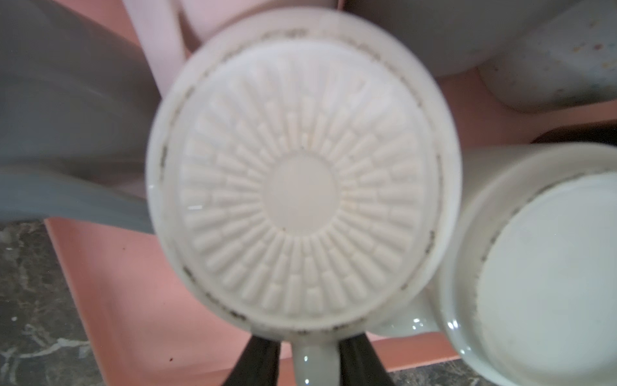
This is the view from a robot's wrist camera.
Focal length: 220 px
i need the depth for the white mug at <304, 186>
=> 0.054m
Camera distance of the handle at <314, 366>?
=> 0.070m
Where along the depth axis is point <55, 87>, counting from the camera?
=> 0.060m
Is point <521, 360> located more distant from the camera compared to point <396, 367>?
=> no
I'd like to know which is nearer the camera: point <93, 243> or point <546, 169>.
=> point <546, 169>
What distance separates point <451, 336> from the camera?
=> 0.073m
